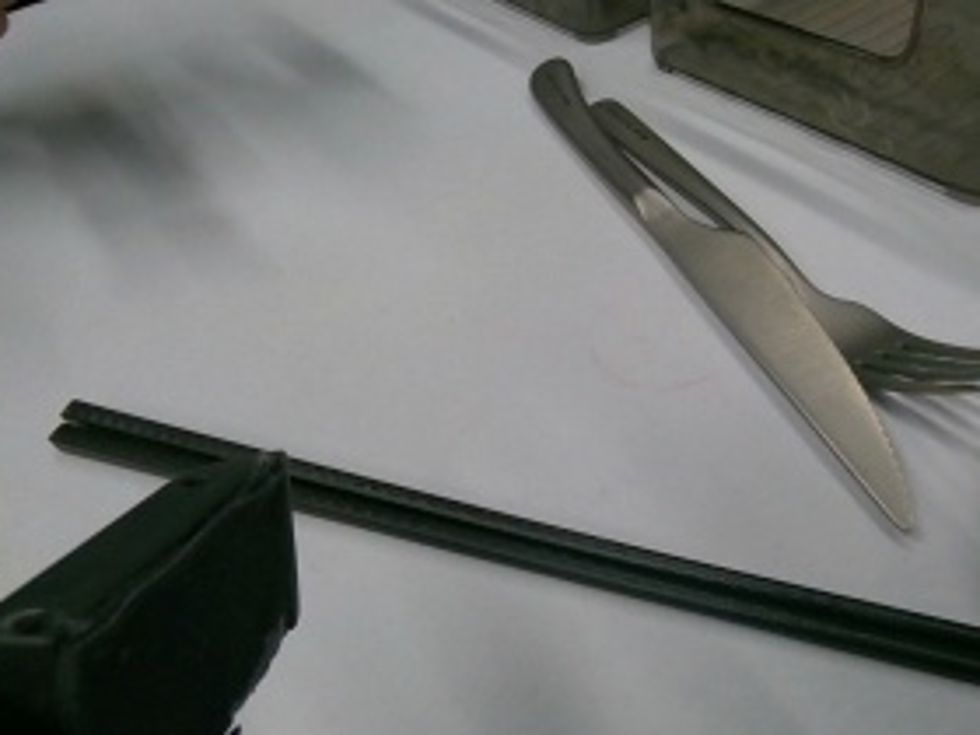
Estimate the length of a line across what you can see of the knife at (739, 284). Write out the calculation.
Actual size ≈ 2.1 cm
Opposite edges: (711, 309), (770, 259)
Apparent size = √((770 - 711)² + (309 - 259)²) = 77 px
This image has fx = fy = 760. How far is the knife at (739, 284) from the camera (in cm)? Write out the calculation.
Depth = focal length · actual size / apparent size = 760 · 2.1 / 77 = 20.7 cm
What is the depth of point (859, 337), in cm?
18.5
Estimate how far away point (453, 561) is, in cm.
16.5
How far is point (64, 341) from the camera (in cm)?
23.6
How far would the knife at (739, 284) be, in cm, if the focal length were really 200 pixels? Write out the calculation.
Depth = focal length · actual size / apparent size = 200 · 2.1 / 77 = 5.5 cm
